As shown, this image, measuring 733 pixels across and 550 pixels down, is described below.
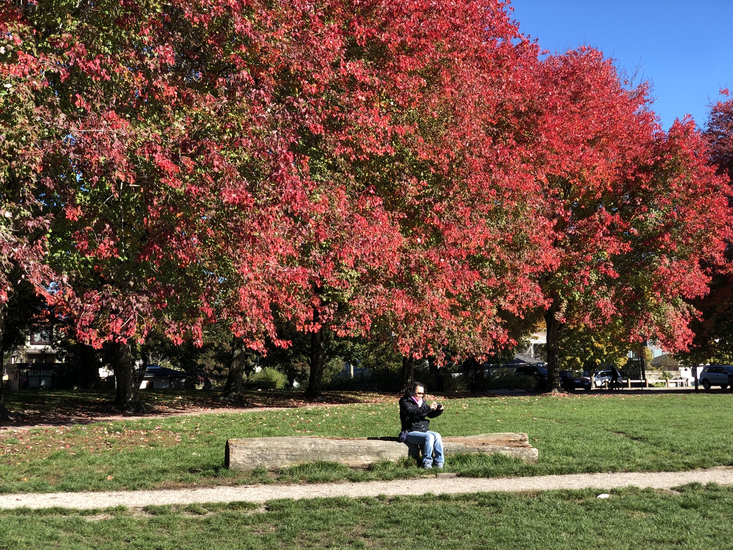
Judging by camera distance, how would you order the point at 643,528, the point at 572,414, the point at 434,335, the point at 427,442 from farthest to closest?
the point at 434,335 → the point at 572,414 → the point at 427,442 → the point at 643,528

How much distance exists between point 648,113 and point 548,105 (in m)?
9.92

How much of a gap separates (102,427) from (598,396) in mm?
19855

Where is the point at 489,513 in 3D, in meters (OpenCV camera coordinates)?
(1.29, 2.52, 7.22)

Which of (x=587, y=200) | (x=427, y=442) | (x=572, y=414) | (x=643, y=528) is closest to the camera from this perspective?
(x=643, y=528)

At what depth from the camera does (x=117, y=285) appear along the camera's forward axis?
14.7 m

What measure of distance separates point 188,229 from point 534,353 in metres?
67.3

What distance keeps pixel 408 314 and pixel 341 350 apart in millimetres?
18754

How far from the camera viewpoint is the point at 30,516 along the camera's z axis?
278 inches

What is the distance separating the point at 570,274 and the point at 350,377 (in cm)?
2115

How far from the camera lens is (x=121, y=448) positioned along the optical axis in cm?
1205

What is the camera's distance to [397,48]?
17875 mm

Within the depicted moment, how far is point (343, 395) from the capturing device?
2930 centimetres

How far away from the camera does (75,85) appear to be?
12672 millimetres

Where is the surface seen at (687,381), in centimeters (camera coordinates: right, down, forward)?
(2486, 824, 5312)

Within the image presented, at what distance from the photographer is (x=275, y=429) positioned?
14.6 metres

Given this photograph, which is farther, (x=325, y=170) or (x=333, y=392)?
(x=333, y=392)

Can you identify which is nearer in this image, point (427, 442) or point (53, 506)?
point (53, 506)

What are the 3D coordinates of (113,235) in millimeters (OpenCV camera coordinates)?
(-4764, -745, 12938)

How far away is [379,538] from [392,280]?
12720 millimetres

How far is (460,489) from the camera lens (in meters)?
8.42

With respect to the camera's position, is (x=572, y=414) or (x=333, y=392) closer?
(x=572, y=414)

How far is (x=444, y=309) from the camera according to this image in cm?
2033
